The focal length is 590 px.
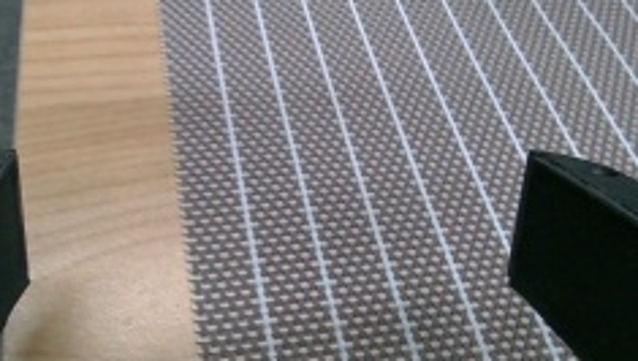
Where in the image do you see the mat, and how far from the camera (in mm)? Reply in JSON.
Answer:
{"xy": [403, 131], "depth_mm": 138}

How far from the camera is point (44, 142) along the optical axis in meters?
0.120

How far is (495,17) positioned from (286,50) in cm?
5.8

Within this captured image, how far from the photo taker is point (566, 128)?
5.75 inches

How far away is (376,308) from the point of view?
11.4cm

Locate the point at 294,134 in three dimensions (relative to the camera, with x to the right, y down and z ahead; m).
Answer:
(-0.006, -0.010, 0.132)

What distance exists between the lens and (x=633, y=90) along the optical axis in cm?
15.6

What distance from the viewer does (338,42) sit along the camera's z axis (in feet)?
0.489

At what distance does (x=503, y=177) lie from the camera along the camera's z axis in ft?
0.445

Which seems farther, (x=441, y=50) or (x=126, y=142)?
(x=441, y=50)

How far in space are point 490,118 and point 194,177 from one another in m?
0.070

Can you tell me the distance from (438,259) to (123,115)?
0.240 feet

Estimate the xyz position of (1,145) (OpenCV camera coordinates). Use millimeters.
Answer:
(-478, -52, 821)

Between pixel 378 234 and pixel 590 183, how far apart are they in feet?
0.147

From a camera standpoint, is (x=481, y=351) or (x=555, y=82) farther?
(x=555, y=82)

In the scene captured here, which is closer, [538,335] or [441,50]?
[538,335]

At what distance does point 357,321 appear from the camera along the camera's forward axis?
11.2cm

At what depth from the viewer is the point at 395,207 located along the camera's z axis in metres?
0.127
